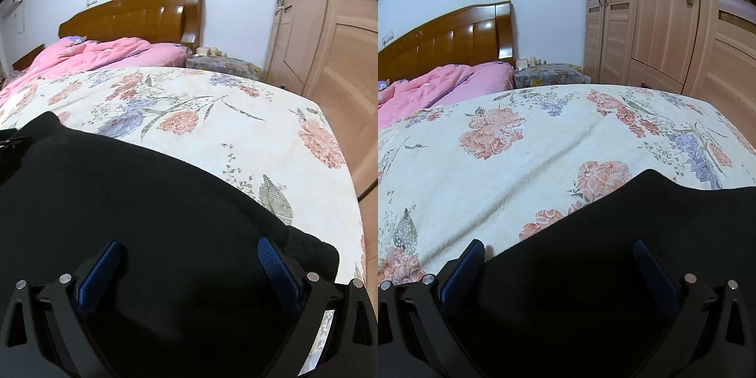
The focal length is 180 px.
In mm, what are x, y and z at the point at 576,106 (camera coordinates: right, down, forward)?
(16, -122, 248)

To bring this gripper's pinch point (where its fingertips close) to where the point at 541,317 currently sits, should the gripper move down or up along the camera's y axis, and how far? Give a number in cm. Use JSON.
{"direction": "down", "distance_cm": 2.8}

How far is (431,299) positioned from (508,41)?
1.621m

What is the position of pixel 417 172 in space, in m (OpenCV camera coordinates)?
(-0.180, -0.021, 0.162)

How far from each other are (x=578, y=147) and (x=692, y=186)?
0.440 ft

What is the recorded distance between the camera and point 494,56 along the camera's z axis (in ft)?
3.382

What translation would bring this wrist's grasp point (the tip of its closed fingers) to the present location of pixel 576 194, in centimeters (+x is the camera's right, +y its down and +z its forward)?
(1.4, -3.3, 2.1)

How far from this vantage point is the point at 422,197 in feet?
0.459

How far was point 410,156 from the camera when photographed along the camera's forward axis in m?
0.181

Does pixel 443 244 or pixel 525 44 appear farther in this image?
pixel 525 44

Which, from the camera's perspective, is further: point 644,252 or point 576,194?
point 576,194

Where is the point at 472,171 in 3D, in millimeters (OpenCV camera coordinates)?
(-95, -18, 163)

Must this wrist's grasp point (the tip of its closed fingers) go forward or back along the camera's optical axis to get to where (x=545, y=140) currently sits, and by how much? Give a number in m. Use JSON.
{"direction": "forward", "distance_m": 0.065}

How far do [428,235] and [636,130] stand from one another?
0.261m

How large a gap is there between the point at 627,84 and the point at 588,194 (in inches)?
36.96

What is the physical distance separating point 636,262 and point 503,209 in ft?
0.347

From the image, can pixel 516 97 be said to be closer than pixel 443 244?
No

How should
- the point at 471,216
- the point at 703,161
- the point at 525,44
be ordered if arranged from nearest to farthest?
1. the point at 471,216
2. the point at 703,161
3. the point at 525,44

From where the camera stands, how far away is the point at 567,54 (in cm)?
129.8

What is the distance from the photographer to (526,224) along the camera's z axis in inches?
5.17

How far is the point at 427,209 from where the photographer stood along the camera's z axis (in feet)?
0.434

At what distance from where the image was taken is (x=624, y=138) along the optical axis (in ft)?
0.673

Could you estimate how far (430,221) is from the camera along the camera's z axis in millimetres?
126

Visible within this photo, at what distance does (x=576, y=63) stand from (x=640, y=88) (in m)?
1.412

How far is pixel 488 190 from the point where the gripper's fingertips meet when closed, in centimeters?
7.6

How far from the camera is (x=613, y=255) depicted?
9.0cm

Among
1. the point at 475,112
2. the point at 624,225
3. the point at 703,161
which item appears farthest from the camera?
the point at 475,112
